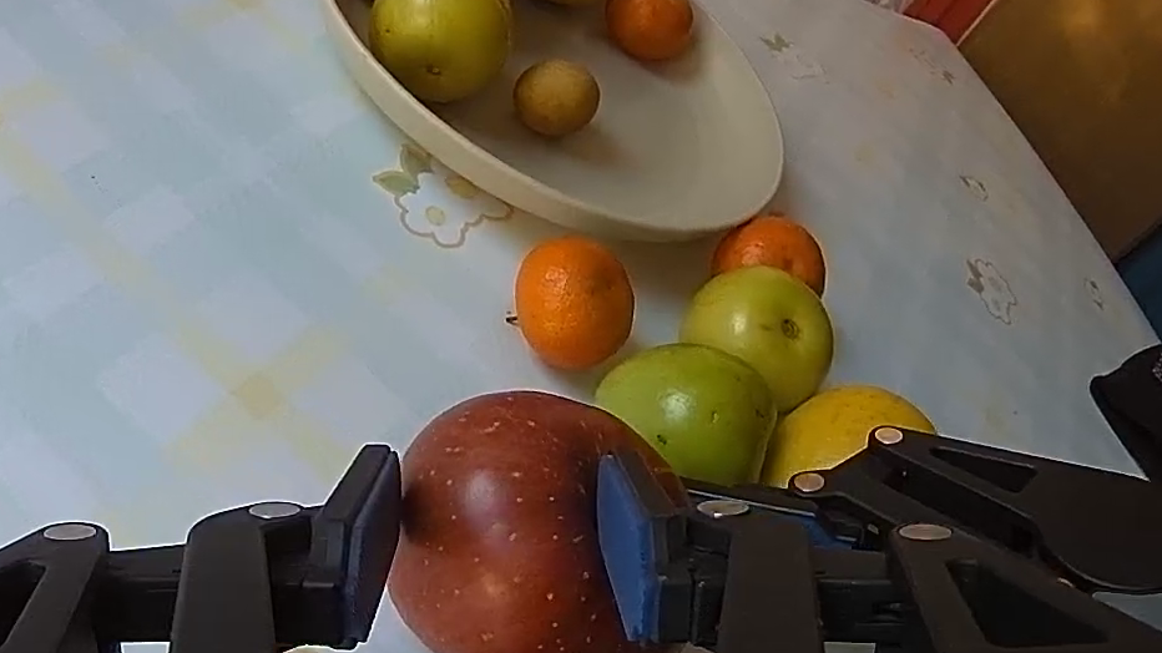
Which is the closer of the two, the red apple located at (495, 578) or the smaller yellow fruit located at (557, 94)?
the red apple

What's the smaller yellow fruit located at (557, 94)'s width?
2.8 cm

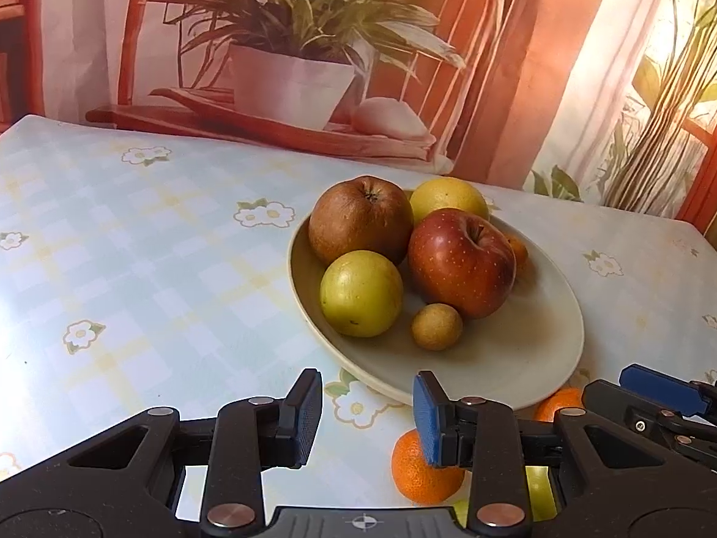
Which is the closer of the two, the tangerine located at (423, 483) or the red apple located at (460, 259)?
the tangerine

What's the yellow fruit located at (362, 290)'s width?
4.3 cm

